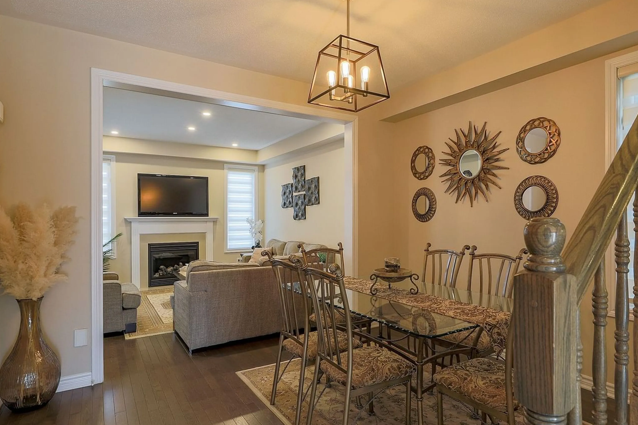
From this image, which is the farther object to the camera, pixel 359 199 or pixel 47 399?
pixel 359 199

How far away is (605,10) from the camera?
2623 mm

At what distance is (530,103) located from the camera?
329cm

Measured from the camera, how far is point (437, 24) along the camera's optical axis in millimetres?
2901

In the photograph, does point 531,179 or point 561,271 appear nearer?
point 561,271

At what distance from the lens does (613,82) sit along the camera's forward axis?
2750 mm

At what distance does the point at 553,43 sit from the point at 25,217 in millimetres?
4030

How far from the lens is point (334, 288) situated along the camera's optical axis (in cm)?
196

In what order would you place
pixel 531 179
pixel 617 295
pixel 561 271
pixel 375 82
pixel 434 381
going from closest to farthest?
pixel 561 271 → pixel 617 295 → pixel 434 381 → pixel 531 179 → pixel 375 82

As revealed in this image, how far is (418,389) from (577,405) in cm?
145

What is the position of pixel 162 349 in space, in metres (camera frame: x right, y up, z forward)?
(-1.55, -1.36, 3.72)

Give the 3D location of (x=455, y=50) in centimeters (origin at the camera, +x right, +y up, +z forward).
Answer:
(119, 141, 333)

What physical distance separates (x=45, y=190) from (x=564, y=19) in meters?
4.09

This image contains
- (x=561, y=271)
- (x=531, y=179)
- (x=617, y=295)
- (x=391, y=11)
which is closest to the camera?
(x=561, y=271)

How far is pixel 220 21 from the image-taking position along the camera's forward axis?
290 cm

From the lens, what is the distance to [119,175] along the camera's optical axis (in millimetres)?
7050

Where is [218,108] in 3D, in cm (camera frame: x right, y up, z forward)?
(-134, 137, 512)

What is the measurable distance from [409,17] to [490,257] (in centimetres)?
186

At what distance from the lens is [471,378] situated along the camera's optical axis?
1854mm

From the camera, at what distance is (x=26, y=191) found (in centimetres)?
287

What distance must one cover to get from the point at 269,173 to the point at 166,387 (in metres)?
5.79

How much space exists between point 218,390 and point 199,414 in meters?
0.35

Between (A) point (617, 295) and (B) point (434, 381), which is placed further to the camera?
(B) point (434, 381)
